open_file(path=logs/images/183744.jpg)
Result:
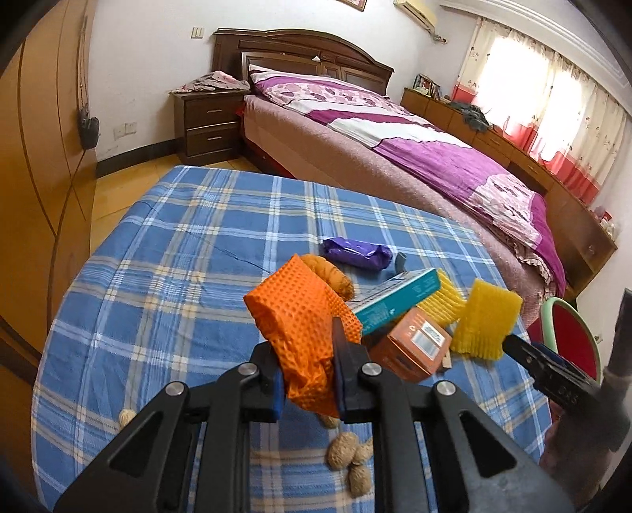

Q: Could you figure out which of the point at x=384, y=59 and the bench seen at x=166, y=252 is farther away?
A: point at x=384, y=59
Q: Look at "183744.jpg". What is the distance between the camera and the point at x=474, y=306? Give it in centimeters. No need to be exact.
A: 19
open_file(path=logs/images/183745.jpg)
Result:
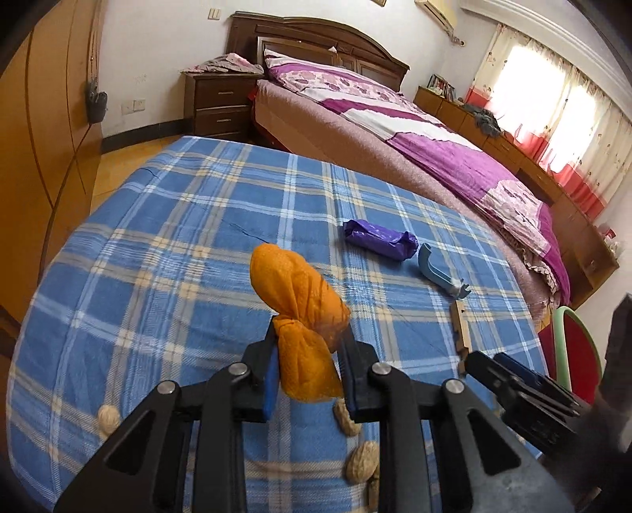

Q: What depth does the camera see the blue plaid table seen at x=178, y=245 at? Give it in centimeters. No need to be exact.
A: 18
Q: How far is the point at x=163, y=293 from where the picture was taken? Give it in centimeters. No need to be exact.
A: 15
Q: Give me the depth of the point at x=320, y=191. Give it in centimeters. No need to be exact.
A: 28
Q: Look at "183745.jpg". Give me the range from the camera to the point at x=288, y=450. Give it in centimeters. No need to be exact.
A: 11
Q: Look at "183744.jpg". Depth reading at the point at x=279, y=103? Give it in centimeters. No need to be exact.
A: 121
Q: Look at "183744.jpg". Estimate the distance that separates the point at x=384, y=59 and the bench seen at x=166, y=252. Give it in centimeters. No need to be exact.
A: 313
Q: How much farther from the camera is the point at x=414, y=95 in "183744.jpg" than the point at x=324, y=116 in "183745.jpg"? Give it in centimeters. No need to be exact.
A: 156
